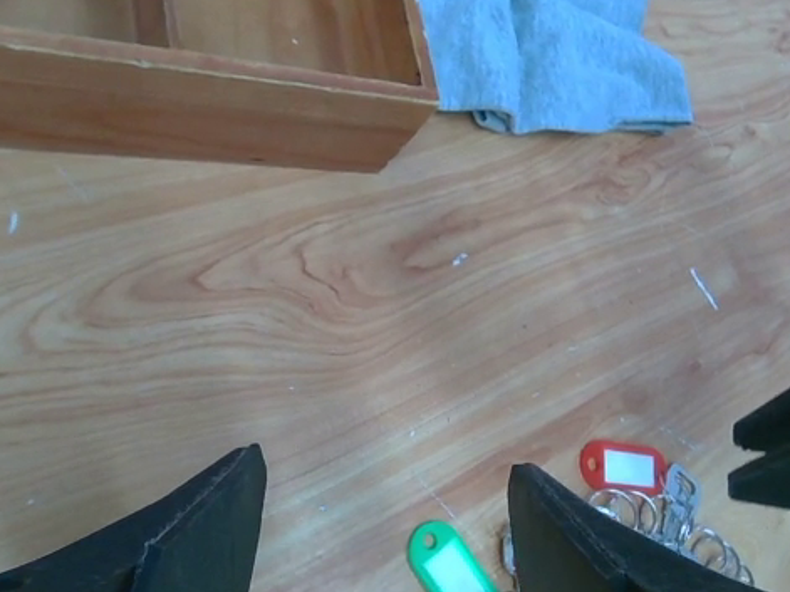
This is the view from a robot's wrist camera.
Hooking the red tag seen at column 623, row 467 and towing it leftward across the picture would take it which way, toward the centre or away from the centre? Toward the centre
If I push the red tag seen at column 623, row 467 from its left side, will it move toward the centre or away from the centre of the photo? Away from the centre
